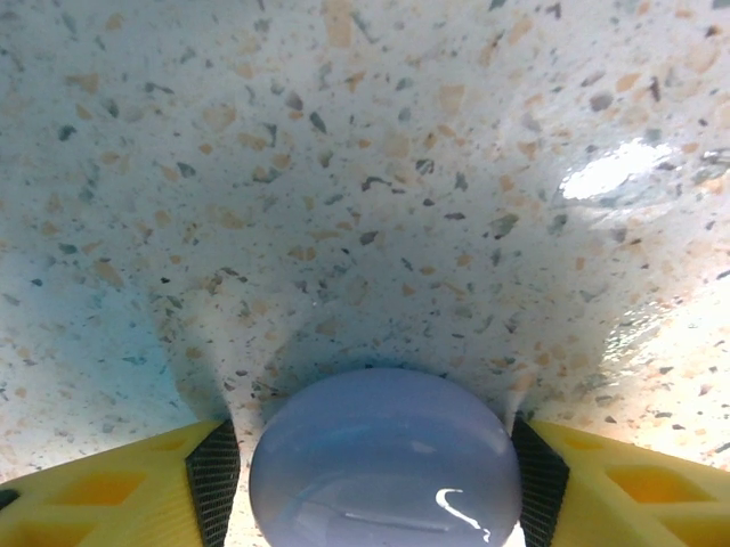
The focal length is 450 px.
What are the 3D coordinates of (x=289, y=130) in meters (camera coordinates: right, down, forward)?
(-0.011, -0.020, 0.062)

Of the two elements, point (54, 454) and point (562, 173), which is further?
point (54, 454)

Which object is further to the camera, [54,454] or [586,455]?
[54,454]

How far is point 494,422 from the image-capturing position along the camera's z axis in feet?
0.26

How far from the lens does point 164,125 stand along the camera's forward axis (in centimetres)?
6.2

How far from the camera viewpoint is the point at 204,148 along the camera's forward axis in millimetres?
63

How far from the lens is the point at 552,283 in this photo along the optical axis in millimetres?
72

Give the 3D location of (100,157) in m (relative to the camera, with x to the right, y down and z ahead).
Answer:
(-0.039, -0.017, 0.064)

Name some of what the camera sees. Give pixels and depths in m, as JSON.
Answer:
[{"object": "lilac case", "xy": [388, 491], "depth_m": 0.074}]

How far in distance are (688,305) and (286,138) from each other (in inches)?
2.76

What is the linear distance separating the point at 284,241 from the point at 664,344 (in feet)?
0.22

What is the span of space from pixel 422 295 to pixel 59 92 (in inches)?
2.36

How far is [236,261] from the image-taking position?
0.07m

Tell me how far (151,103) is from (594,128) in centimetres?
6.0

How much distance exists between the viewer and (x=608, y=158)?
0.06m

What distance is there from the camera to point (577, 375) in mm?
82

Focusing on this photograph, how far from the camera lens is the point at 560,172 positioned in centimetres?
6.3
